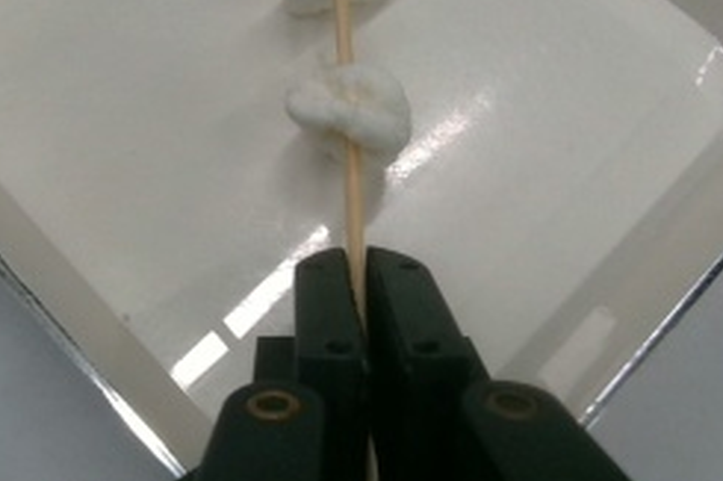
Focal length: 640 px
Question: Exceeds 2.5cm in width: the white cotton wad seen at column 346, row 101?
A) No B) Yes
Answer: A

Question: How long do you think the white cotton wad seen at column 346, row 101 is?
A) 8.6cm B) 0.8cm C) 1.8cm D) 4.0cm
Answer: C

Question: Checking: how far is the shallow cream tray from my camera right now?
A) 26.3cm B) 13.3cm
Answer: B

Question: Please give distance of the shallow cream tray seen at column 630, row 98 from the white cotton wad seen at column 346, row 101.
A) 7.5cm B) 3.1cm C) 4.8cm D) 2.0cm
Answer: A

